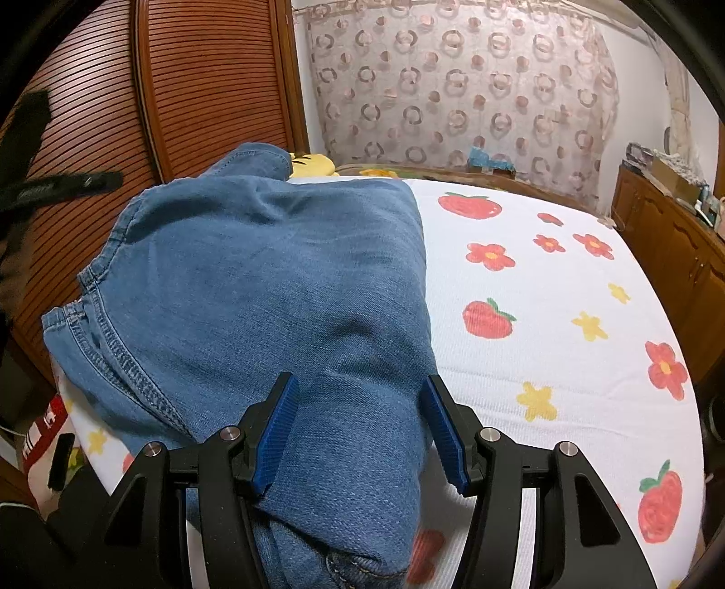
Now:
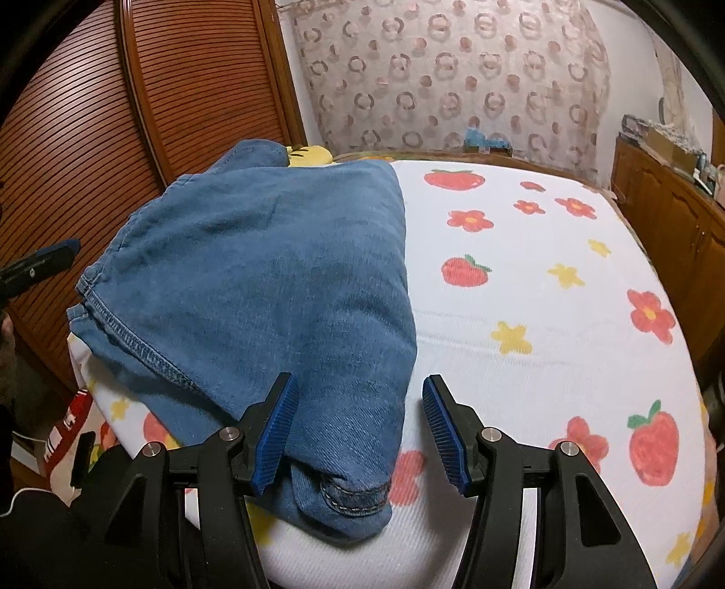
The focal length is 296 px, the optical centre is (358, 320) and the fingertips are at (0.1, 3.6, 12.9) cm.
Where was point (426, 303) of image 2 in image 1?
[447, 356]
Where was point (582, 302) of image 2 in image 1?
[605, 358]
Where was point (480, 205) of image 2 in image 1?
[499, 239]
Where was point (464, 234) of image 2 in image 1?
[485, 272]
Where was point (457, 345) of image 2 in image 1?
[482, 410]
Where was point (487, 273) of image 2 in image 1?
[511, 322]
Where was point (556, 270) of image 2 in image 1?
[580, 320]
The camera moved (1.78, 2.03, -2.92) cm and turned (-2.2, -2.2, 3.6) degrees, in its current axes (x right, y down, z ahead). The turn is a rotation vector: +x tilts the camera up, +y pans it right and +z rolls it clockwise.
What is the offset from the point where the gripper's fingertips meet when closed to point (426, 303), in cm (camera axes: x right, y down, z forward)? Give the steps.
Match in image 1: (447, 356)
Lens distortion: small
With the camera's turn undone = (447, 356) rotated by (2.2, 2.2, -3.6) degrees = (461, 339)
Shift in y = 339 − 303 = 36 px
Pixels from centre = 339 − 320 = 19 px
Depth = (focal length × move down − pixels from centre × move ahead) / shift = (296 × 2.03 − 19 × (-2.92)) / 36 = (600.88 − (-55.48)) / 36 = 656.36 / 36 = 18.2 cm
Right of the camera = (x − centre x) × depth / focal length = (426 − 358) × 18.2 / 296 = 4.2 cm
Down from the camera = (y − centre y) × depth / focal length = (303 − 320) × 18.2 / 296 = -1.0 cm
From the fingertips = (right, down, depth) − fingertips = (4.2, -1.0, 18.2) − (0.1, 3.6, 12.9) = (4.1, -4.6, 5.3) cm
Between the fingers? no
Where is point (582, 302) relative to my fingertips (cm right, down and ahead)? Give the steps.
Match in image 1: (605, 358)
Lens distortion: too large to triangulate
Depth ≈ 16.8 cm
Right of the camera ≈ 16.2 cm
Down from the camera ≈ -1.3 cm
From the fingertips = (right, down, depth) − fingertips = (16.2, -1.3, 16.8) − (0.1, 3.6, 12.9) = (16.1, -4.9, 3.9) cm
Between the fingers? no
